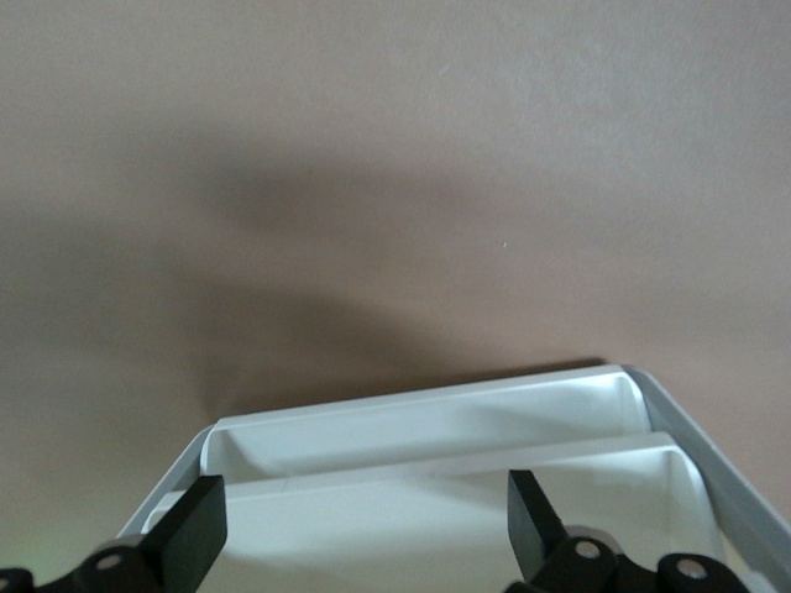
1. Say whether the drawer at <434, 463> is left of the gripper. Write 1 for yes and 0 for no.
0
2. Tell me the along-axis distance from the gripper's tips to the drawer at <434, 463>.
6.1 centimetres
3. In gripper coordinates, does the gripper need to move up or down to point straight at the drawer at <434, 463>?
down
